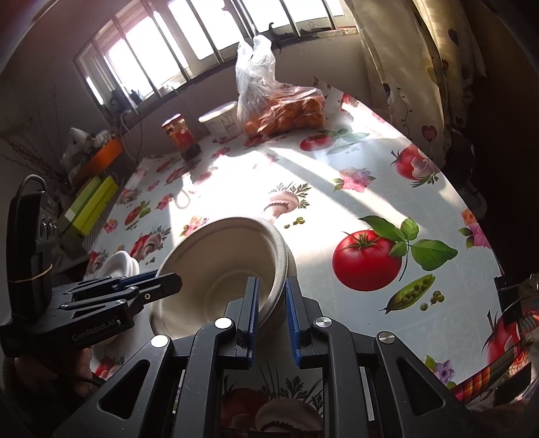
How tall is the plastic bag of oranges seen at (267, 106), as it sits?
It's 198mm tall.
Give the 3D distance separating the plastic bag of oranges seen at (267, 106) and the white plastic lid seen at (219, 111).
Just about 153mm.
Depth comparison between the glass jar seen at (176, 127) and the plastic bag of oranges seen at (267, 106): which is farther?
Farther: the glass jar
